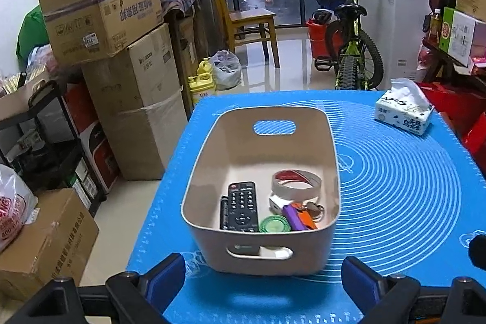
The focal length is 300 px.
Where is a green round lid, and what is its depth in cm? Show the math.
Location: (275, 224)
Edges: (259, 223), (288, 223)
Size in the image = 288 - 259 = 29 px
Actual size ≈ 4.6 cm
Depth = focal length · actual size / size in the image = 300 · 4.6 / 29 = 47.6 cm
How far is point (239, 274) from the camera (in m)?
0.421
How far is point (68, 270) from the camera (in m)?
0.870
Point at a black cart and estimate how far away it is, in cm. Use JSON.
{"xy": [41, 133], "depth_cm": 85.9}
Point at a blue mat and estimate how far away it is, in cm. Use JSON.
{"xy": [407, 198], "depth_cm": 51.4}
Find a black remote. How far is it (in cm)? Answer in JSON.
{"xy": [239, 206], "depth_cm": 50.4}
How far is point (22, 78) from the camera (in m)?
0.707
